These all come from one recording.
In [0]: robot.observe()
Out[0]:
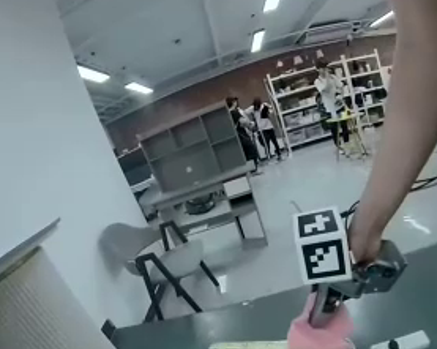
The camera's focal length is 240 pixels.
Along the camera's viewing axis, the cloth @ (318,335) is 0.3m out.
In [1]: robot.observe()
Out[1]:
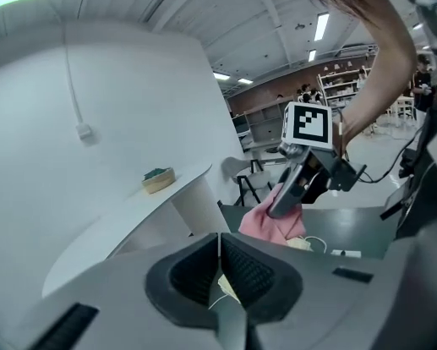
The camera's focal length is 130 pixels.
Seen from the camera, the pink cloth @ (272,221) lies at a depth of 0.2m.
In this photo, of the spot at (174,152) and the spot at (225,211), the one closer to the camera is the spot at (174,152).
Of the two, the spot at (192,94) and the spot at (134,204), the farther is the spot at (192,94).
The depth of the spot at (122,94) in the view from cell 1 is 0.8m.
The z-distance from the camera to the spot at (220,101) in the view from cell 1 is 1.9m.
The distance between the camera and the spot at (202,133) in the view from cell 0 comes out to 2.2m.
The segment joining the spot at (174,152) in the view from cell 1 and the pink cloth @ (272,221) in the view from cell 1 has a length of 1.2m.
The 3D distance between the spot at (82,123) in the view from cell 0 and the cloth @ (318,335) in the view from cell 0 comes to 1.9m.
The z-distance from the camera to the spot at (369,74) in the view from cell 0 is 5.1m.
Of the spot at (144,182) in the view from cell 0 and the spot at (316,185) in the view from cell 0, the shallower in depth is the spot at (316,185) in the view from cell 0.
